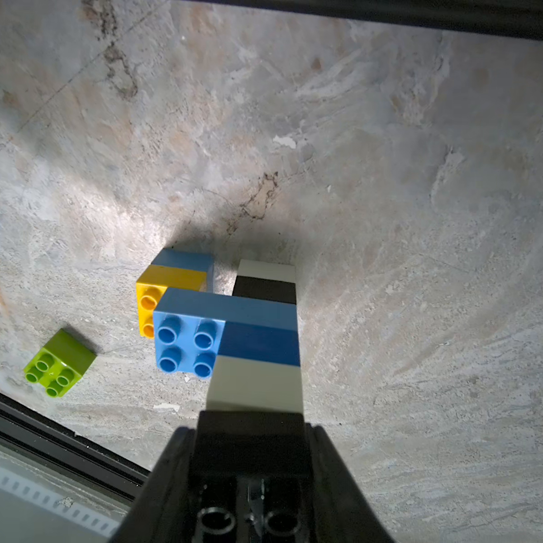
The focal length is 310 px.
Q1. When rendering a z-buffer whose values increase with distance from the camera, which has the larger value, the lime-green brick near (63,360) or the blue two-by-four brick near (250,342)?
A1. the lime-green brick

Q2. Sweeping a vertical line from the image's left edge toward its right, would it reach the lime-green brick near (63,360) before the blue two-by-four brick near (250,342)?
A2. yes

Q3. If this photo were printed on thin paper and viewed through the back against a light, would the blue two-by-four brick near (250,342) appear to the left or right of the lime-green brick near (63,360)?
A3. left

